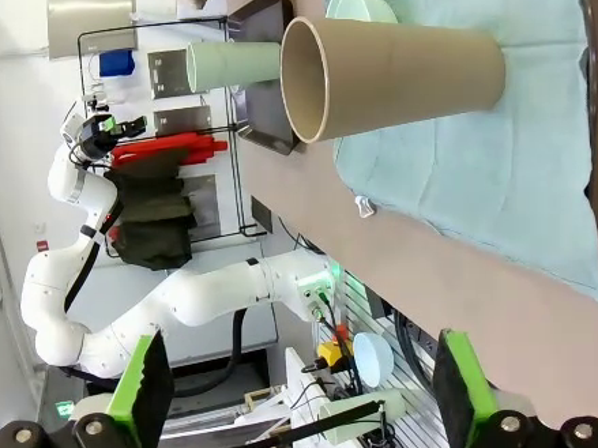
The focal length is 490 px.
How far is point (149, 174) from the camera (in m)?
4.257
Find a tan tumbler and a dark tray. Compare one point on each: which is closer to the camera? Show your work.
Tan tumbler: at (357, 76), depth: about 29.8 cm
Dark tray: at (263, 21), depth: about 88.9 cm
Depths: 29.8 < 88.9
Answer: tan tumbler
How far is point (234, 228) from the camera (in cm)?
478.3
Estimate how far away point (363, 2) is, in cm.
43.3
